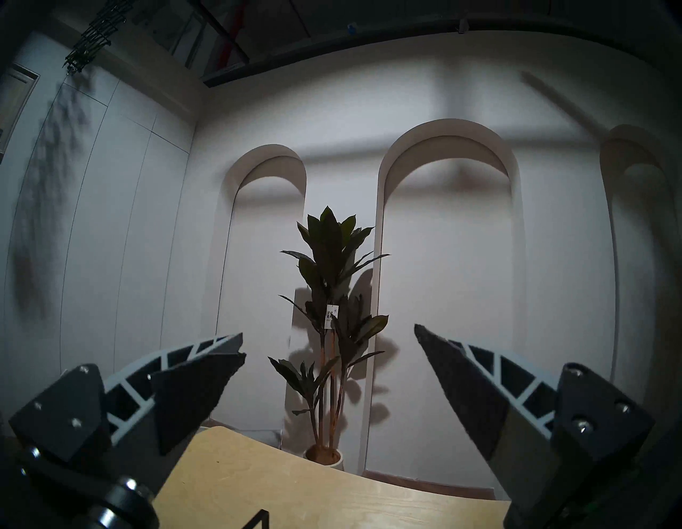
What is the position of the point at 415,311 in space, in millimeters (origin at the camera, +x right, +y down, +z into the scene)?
(482, 295, 1559)

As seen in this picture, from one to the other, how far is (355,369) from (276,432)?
2.353 feet

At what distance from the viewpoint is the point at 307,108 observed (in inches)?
72.77

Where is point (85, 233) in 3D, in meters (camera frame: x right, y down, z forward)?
(-1.575, -0.186, 1.369)

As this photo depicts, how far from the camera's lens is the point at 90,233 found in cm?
140.7

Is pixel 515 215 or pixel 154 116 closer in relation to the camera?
pixel 515 215

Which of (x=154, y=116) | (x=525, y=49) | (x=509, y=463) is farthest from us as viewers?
(x=154, y=116)

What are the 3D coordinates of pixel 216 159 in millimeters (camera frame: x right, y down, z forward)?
(-996, -867, 2072)

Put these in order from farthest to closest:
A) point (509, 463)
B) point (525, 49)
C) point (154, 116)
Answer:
1. point (154, 116)
2. point (525, 49)
3. point (509, 463)

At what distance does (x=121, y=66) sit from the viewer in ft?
4.511

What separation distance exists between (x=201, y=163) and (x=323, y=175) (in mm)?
1203

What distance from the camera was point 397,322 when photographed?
158.5 cm

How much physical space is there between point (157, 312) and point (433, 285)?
209.4 cm

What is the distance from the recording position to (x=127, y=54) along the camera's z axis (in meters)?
1.362

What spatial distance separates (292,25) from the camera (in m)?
3.173

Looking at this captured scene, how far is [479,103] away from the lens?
1420mm

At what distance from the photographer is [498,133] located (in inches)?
53.49

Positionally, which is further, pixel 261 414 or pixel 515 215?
pixel 261 414

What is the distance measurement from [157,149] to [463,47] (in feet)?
7.777

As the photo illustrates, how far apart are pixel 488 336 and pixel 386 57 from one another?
198.7 cm

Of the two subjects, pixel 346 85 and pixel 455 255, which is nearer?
pixel 455 255

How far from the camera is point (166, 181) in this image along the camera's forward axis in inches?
76.88

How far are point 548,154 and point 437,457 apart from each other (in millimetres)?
1846
